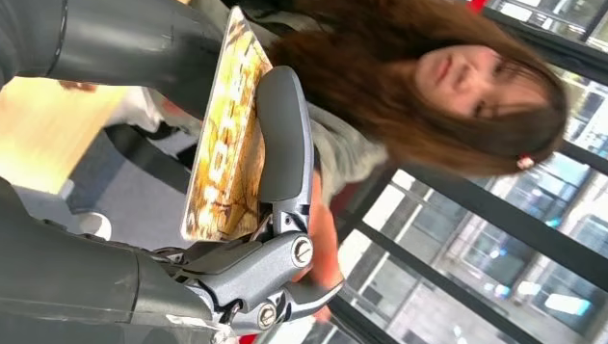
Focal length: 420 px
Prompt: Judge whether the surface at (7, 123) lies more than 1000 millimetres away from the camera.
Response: no

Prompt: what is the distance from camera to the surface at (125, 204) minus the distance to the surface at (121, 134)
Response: 1243 millimetres

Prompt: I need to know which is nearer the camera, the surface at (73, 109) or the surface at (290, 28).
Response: the surface at (73, 109)

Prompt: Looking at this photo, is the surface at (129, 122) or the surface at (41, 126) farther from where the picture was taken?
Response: the surface at (129, 122)

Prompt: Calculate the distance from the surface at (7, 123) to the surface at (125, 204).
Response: 1711 millimetres

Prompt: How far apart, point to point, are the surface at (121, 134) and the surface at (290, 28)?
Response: 415 millimetres

